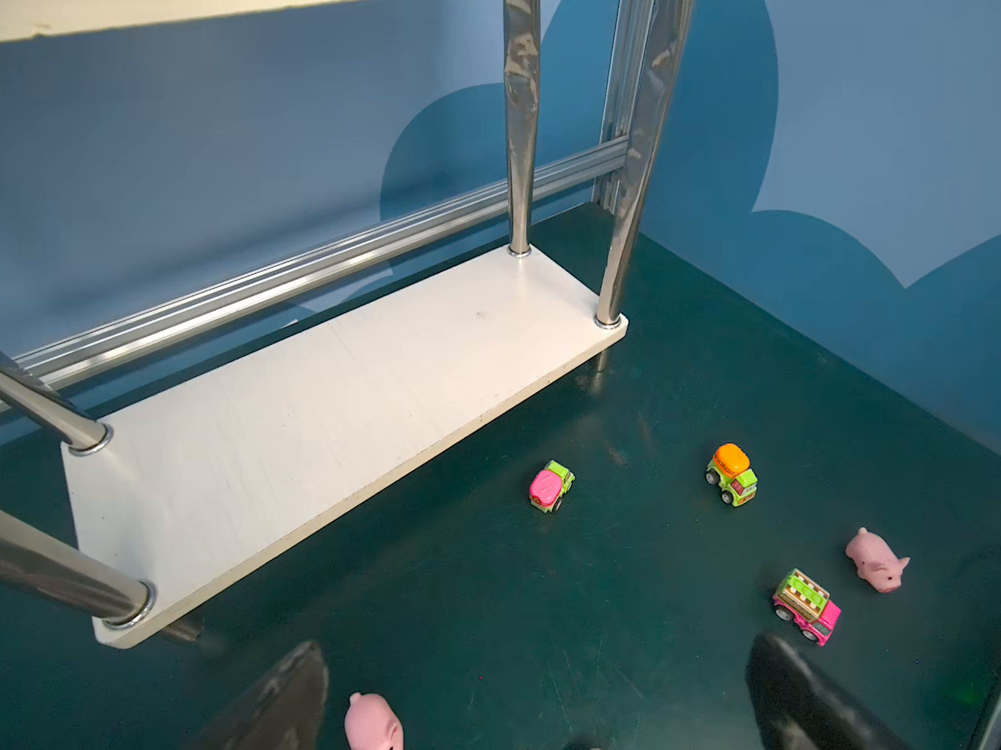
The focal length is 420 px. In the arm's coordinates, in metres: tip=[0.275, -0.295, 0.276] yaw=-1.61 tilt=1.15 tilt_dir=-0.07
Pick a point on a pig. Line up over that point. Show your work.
Pig: at (878, 566)
Where the gripper would land: (507, 748)
Error right in the image ~ 0.321 m
Error up in the image ~ 0.115 m
Image right, in the arm's axes = (cos(yaw), sin(yaw)) = (cos(-1.61), sin(-1.61)) = (-0.039, -0.999)
Image up, in the arm's axes = (-sin(yaw), cos(yaw)) = (0.999, -0.039)
Move = error right * image right + error up * image up = 0.321 * (-0.039, -0.999) + 0.115 * (0.999, -0.039) = (0.102, -0.325) m
New position = tip + move = (0.275, -0.295) + (0.102, -0.325) = (0.377, -0.620) m
Length of the move = sqrt(0.102**2 + (-0.325)**2) = 0.341 m
Lined up before the move (within 0.02 m)? 0.341 >= 0.02, so no
